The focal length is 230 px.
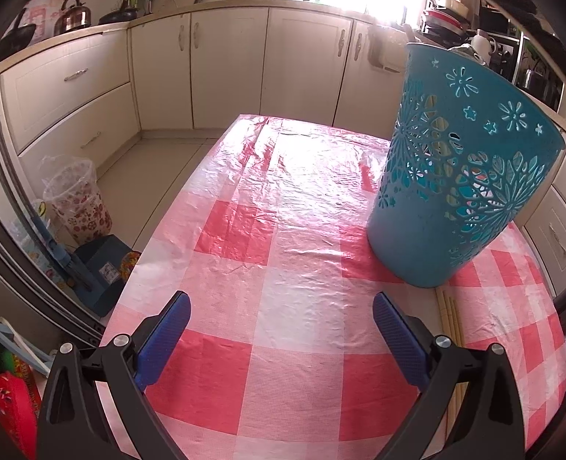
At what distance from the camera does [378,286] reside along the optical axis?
0.149m

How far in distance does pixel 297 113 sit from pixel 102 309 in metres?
1.127

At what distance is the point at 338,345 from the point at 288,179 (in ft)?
0.520

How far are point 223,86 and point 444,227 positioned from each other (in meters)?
1.137

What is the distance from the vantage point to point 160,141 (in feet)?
3.639

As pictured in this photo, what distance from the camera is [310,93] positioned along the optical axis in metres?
0.928

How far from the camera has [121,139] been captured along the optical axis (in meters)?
0.945

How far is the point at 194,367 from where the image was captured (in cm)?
9.8

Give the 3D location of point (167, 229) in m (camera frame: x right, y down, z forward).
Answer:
(-0.088, -0.001, 0.156)

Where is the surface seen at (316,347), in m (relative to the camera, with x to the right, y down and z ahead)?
(0.019, 0.066, 0.115)

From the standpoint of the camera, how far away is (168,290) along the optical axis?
0.406 feet

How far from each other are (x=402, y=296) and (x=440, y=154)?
102 millimetres

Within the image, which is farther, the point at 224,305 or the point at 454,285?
the point at 454,285

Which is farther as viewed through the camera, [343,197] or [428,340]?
[343,197]

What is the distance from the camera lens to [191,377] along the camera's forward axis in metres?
0.094

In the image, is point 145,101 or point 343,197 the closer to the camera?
point 343,197

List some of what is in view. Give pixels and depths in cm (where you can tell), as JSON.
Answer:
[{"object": "blue box", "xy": [98, 273], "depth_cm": 53.6}, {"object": "flowered plastic bin", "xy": [75, 203]}, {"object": "red-and-white checked tablecloth", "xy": [282, 247], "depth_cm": 16.0}, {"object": "teal cut-out basket", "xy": [462, 166], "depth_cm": 8.6}]

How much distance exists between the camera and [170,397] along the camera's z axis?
0.276ft
